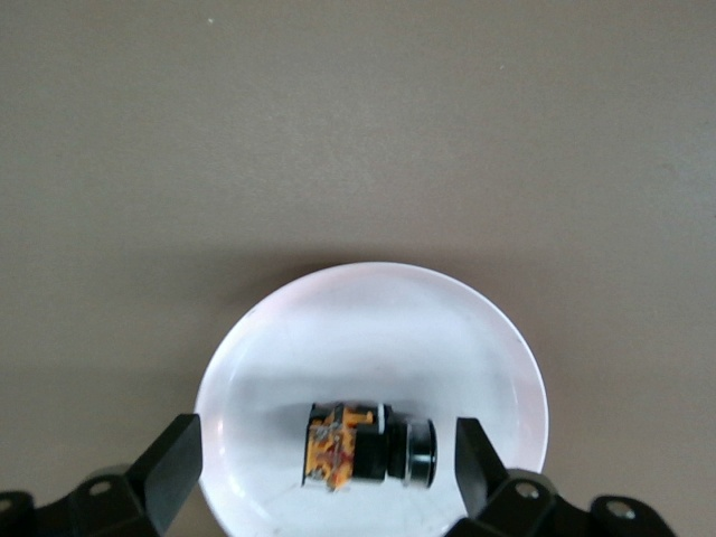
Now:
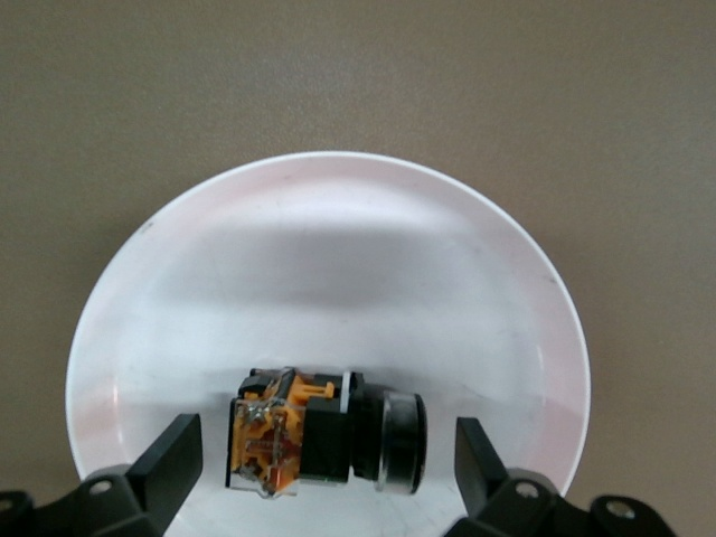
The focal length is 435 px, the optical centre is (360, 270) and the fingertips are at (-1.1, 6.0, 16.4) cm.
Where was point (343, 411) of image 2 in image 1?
[381, 432]
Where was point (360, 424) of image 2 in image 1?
[392, 441]
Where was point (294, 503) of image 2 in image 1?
[346, 497]
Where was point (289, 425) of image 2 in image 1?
[344, 442]
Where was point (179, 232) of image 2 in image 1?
[267, 315]
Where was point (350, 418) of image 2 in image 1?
[386, 437]
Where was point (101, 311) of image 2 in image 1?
[218, 366]
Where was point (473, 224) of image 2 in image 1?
[464, 301]
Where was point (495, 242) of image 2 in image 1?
[479, 312]
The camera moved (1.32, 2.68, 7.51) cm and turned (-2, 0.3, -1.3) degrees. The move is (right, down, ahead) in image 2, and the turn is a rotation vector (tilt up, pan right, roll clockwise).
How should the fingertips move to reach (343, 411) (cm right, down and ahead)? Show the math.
Same point in image 1: (381, 432)
Lens distortion: small
Corrected for the turn = (381, 432) rotated by (2, -0.3, 1.3) degrees = (375, 415)
Disparity in x = 375 − 343 = 32 px
Pixels from centre = 375 − 360 = 15 px
Depth = (focal length × move right − pixels from centre × move ahead) ÷ disparity = (435 × 1.32 − 15 × 7.51) ÷ 32 = (574.2 − 112.65) ÷ 32 = 461.55 ÷ 32 = 14.4 cm
Right of the camera = (x − centre x) × depth ÷ focal length = (343 − 360) × 14.4 ÷ 435 = -0.6 cm
Down from the camera = (y − centre y) × depth ÷ focal length = (411 − 270) × 14.4 ÷ 435 = 4.7 cm
From the fingertips = (right, down, depth) − fingertips = (-0.6, 4.7, 14.4) − (-1.1, 6.0, 16.4) = (0.5, -1.3, -2.0) cm
If I closed now, would that point be between the fingertips? maybe
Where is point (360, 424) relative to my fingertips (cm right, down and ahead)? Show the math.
Same point in image 1: (392, 441)
Lens distortion: small
Corrected for the turn = (392, 441) rotated by (2, -0.3, 1.3) degrees = (386, 424)
Disparity in x = 386 − 360 = 26 px
Pixels from centre = 386 − 360 = 26 px
Depth = (focal length × move right − pixels from centre × move ahead) ÷ disparity = (435 × 1.32 − 26 × 7.51) ÷ 26 = (574.2 − 195.26) ÷ 26 = 378.94 ÷ 26 = 14.6 cm
Right of the camera = (x − centre x) × depth ÷ focal length = (360 − 360) × 14.6 ÷ 435 = 0.0 cm
Down from the camera = (y − centre y) × depth ÷ focal length = (424 − 270) × 14.6 ÷ 435 = 5.2 cm
From the fingertips = (right, down, depth) − fingertips = (0.0, 5.2, 14.6) − (-1.1, 6.0, 16.4) = (1.1, -0.8, -1.8) cm
If I closed now, would that point be between the fingertips? yes
